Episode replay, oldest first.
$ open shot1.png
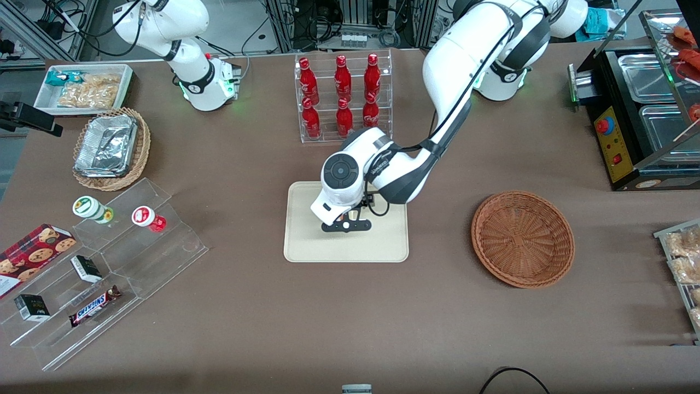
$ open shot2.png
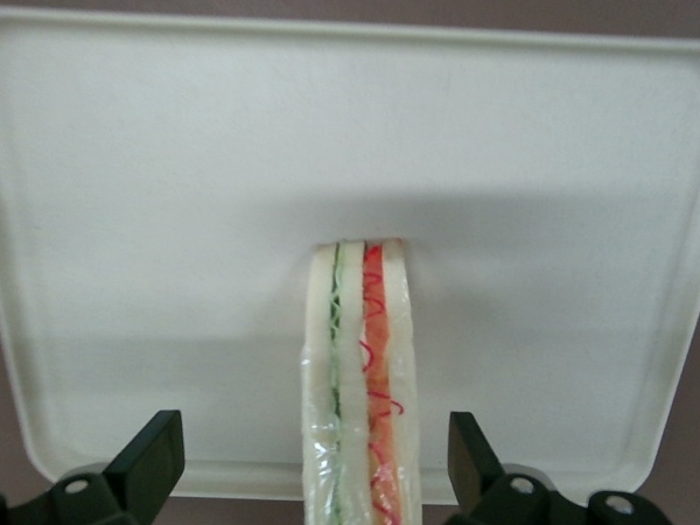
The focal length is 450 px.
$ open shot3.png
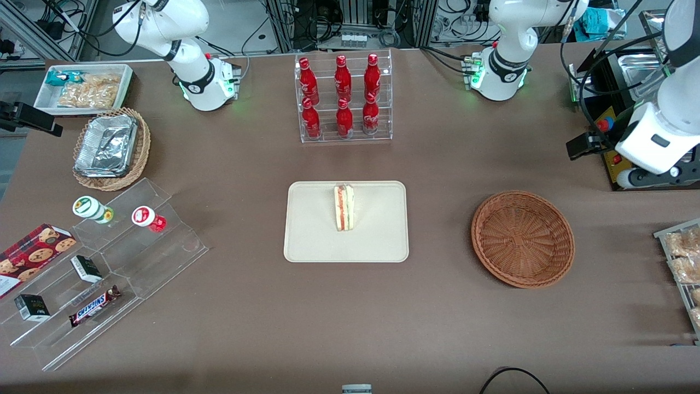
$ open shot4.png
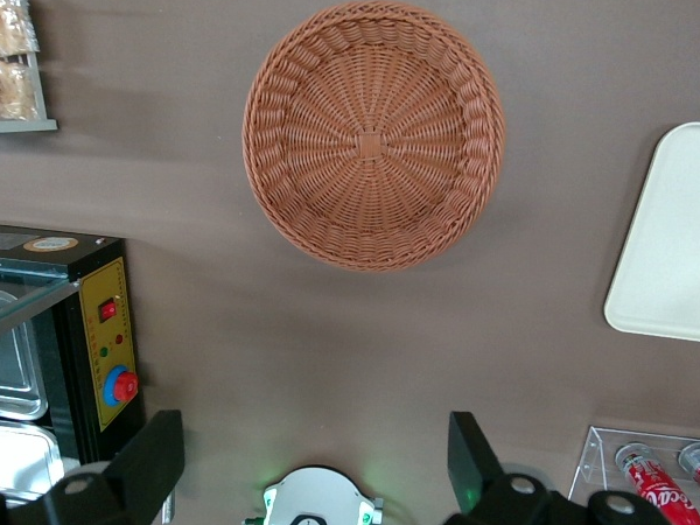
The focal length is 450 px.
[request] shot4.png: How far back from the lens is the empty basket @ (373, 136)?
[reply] Approximately 54.7 centimetres.
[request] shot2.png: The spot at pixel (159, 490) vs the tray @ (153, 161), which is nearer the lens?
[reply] The spot at pixel (159, 490) is in front.
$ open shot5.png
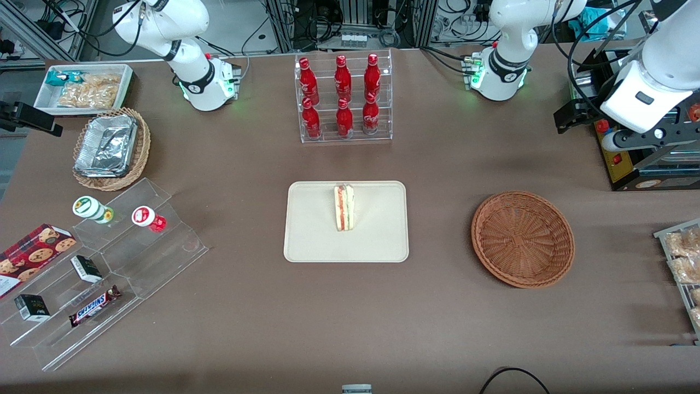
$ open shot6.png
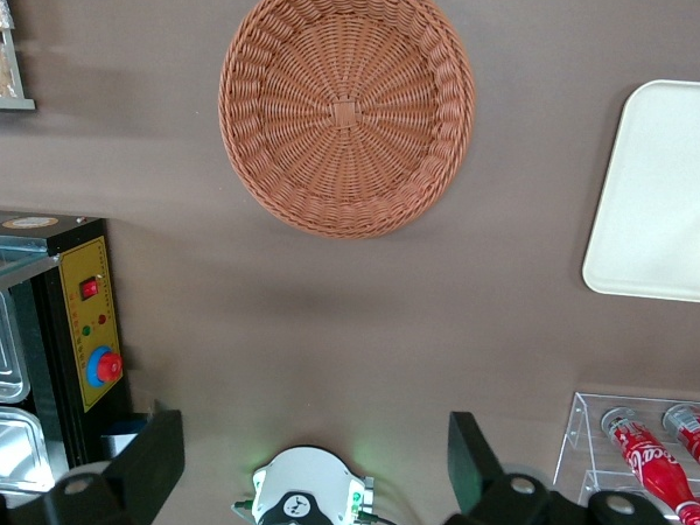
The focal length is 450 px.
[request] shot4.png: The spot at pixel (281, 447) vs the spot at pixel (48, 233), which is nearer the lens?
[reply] Should be the spot at pixel (48, 233).
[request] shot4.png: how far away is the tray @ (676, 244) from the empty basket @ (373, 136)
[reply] I'd say 39.7 centimetres.
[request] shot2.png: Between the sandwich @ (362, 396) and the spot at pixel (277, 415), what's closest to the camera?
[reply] The sandwich @ (362, 396).
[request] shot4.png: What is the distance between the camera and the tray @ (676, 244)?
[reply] The tray @ (676, 244) sits about 55.4 centimetres away.
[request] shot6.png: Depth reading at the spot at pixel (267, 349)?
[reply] The spot at pixel (267, 349) sits about 68.6 centimetres away.
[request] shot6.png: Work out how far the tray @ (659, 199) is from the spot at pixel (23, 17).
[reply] roughly 82.7 centimetres
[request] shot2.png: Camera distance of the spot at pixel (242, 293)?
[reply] Estimated at 25.0 centimetres.
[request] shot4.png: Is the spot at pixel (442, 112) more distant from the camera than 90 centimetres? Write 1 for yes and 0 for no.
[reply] 0
